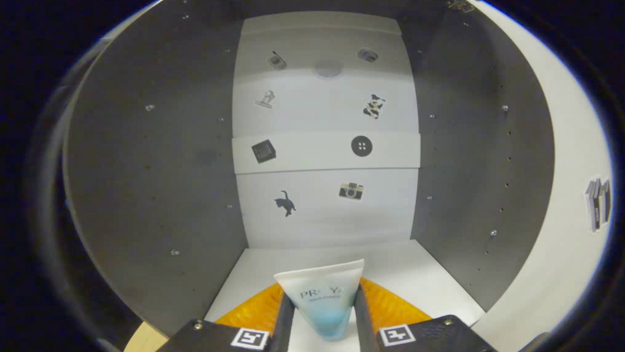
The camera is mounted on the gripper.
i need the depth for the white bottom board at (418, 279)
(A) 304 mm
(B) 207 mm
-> B
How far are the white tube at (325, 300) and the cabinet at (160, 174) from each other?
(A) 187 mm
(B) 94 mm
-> A
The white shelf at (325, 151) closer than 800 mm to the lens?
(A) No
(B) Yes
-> B
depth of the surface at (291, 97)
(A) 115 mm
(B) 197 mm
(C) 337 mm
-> C
